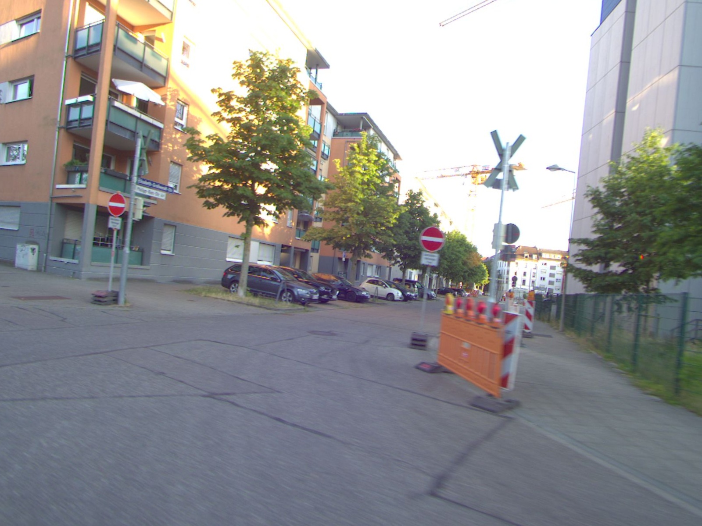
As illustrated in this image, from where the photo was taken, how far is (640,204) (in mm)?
17892

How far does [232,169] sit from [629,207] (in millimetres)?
16673

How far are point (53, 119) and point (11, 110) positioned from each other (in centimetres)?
395

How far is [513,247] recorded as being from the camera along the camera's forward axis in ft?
41.4

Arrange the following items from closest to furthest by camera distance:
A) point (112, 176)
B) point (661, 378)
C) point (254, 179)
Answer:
point (661, 378), point (254, 179), point (112, 176)

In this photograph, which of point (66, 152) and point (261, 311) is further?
point (66, 152)

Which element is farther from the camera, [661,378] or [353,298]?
[353,298]

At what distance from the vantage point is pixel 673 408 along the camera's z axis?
21.0 ft

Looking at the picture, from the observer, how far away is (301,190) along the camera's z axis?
55.0 ft

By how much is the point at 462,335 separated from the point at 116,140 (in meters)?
17.2

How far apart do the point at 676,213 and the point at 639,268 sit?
214 inches

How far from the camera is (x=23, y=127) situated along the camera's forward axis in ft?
64.7

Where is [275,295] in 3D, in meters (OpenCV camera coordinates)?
(-3.21, 1.33, 18.48)

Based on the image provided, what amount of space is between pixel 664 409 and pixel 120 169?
2170 cm

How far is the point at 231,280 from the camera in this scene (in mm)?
19367

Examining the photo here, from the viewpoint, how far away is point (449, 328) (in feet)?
25.1

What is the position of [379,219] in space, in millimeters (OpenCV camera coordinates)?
(1717, -2484, 25870)

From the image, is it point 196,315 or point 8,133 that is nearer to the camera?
point 196,315

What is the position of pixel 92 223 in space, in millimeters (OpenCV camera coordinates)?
(-9800, -1422, 16656)

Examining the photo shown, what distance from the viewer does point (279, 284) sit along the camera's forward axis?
60.7 feet

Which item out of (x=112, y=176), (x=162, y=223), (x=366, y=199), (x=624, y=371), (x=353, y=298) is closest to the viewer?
(x=624, y=371)

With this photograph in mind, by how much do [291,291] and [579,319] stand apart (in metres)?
11.6

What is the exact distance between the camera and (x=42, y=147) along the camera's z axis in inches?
736
